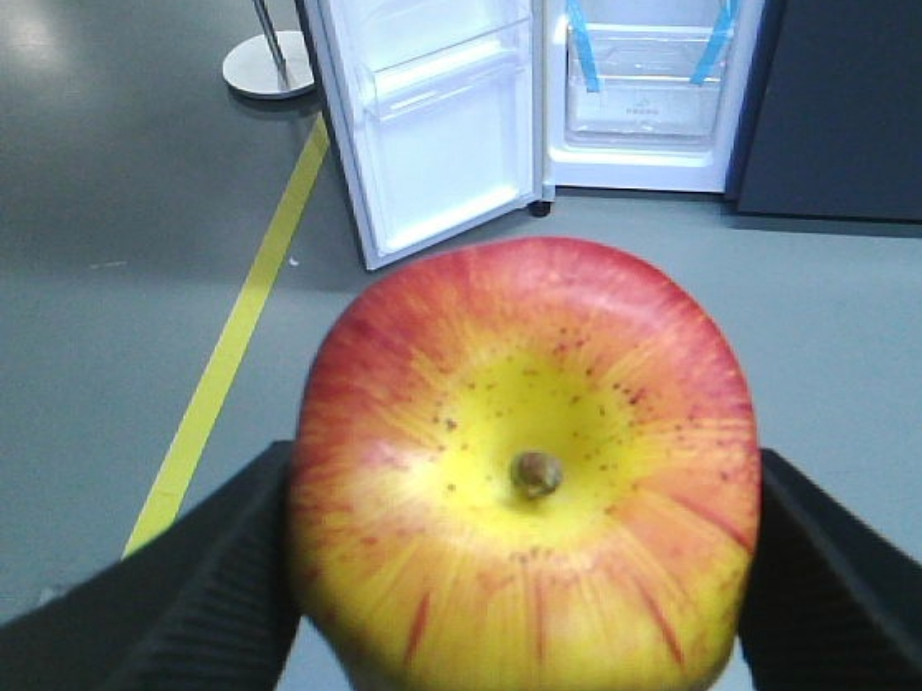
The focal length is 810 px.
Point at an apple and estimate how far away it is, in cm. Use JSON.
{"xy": [522, 524], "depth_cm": 9.0}
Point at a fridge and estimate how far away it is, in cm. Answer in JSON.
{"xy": [501, 68], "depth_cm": 130.7}
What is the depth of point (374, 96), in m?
1.214
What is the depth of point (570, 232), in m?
1.658
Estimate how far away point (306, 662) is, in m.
1.121
